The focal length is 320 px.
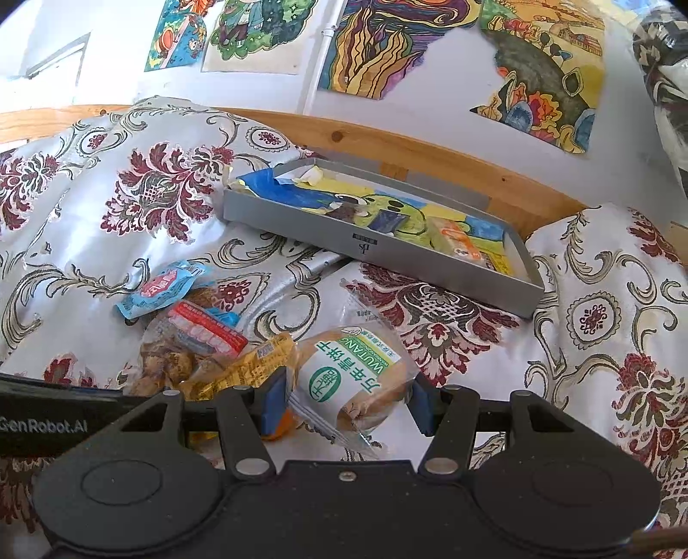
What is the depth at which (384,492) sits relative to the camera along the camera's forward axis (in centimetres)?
4.9

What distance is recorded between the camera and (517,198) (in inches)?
17.73

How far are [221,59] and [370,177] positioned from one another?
1.545 feet

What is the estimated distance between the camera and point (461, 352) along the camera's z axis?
0.24m

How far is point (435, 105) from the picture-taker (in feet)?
1.60

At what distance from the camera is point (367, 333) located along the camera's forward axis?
0.423 ft

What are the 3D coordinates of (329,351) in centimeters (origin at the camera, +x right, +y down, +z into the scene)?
(-0.7, 2.1, 12.0)

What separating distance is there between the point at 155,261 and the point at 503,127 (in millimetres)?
574

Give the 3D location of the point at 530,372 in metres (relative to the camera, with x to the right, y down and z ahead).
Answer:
(0.145, 0.061, 0.222)

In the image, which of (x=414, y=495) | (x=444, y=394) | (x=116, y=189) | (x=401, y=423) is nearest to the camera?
(x=414, y=495)

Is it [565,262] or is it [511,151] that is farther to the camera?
[511,151]

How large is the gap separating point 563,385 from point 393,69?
564 millimetres

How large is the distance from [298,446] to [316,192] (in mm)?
370

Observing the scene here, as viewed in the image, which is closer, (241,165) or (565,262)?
(565,262)

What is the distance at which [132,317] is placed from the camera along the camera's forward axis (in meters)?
0.21

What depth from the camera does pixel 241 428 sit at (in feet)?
0.23

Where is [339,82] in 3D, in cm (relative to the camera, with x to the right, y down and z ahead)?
(-1.7, -40.3, 51.1)

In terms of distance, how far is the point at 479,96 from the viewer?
459mm

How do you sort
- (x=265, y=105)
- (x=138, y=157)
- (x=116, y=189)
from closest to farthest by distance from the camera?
1. (x=116, y=189)
2. (x=138, y=157)
3. (x=265, y=105)

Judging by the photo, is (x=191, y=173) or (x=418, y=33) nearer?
(x=191, y=173)

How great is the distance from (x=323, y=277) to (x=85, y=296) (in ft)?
0.74

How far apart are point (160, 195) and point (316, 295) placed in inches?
8.97

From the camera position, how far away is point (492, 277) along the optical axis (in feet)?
0.90
